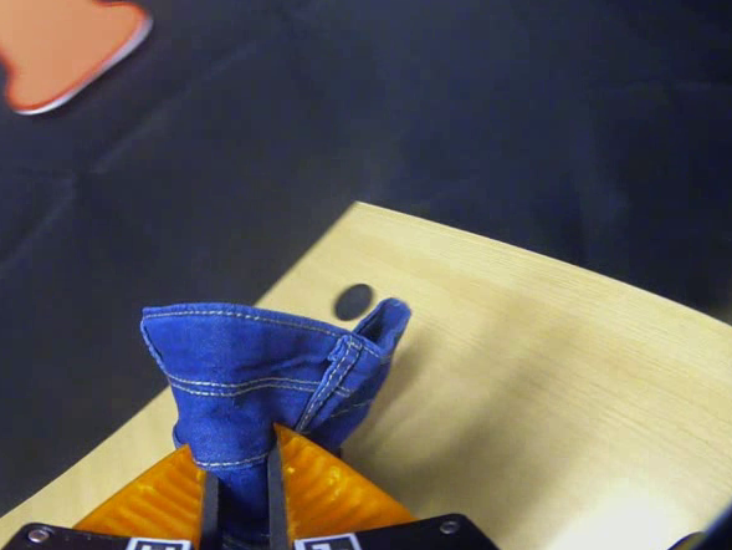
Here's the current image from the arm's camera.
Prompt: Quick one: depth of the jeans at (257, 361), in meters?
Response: 0.116

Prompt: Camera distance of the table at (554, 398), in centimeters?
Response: 29.6

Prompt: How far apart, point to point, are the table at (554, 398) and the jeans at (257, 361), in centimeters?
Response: 28.0

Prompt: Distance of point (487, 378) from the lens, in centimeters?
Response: 34.1

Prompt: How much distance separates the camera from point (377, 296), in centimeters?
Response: 47.7

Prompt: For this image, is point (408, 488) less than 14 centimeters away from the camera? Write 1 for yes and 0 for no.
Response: 0

